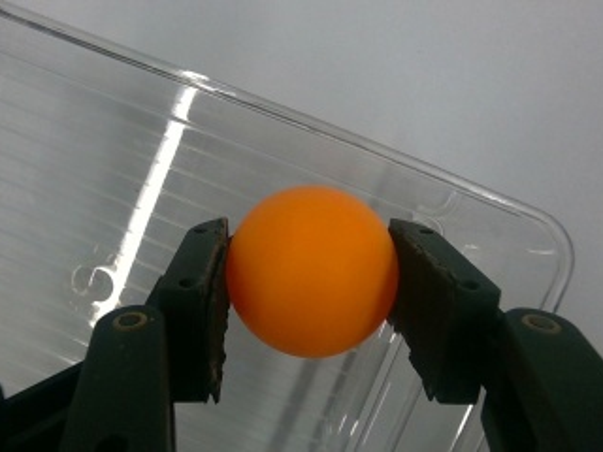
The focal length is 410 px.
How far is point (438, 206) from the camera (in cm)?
16.6
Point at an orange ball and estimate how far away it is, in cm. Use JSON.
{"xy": [309, 260], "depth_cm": 7.6}
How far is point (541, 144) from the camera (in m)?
0.16
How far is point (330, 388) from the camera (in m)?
0.17
